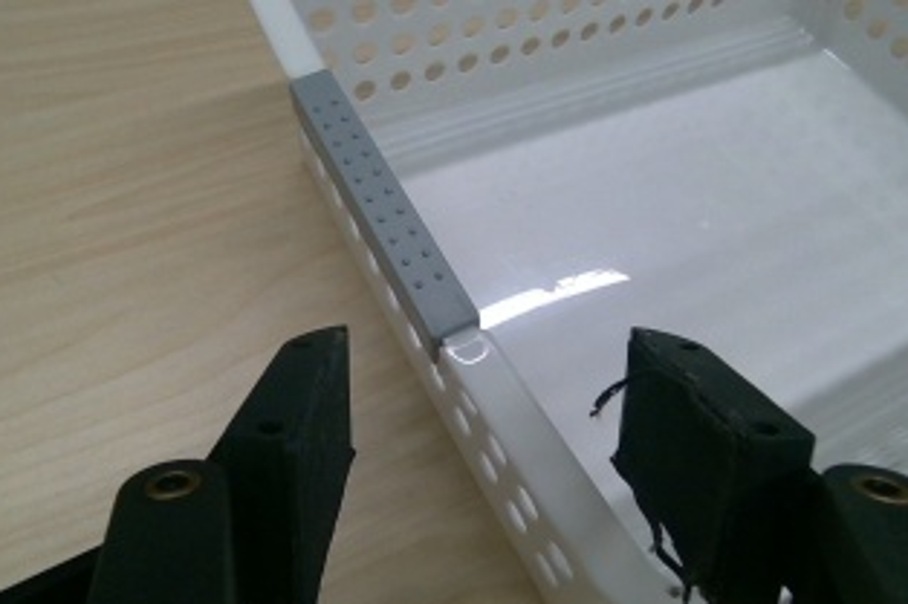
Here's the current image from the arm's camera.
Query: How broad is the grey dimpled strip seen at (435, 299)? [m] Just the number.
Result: 0.012
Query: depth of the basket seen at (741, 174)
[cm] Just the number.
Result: 26.3
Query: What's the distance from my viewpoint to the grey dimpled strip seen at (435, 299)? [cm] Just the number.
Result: 12.4
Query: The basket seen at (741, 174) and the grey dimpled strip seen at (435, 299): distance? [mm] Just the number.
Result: 199
